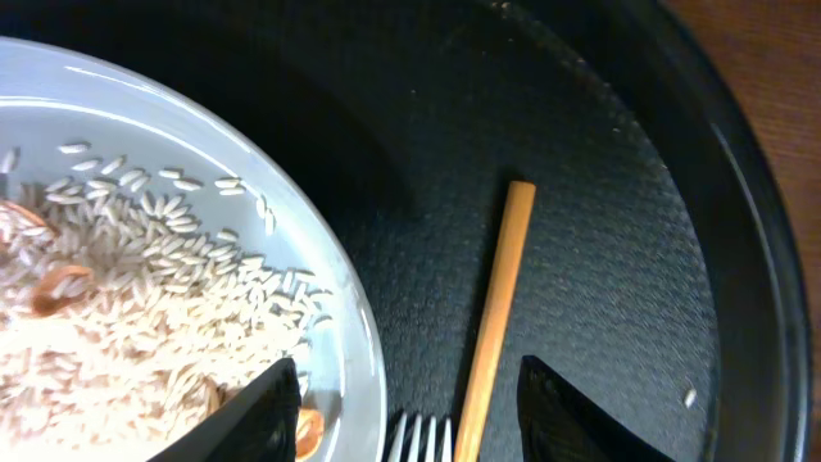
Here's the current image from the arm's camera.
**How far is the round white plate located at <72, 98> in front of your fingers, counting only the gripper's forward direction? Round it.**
4cm.

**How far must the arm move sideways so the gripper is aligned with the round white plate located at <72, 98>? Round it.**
8cm to the left.

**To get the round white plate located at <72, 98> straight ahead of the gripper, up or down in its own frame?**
Up.

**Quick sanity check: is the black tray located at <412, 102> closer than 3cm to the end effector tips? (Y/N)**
N.

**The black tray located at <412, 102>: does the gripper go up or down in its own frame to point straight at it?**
Up.

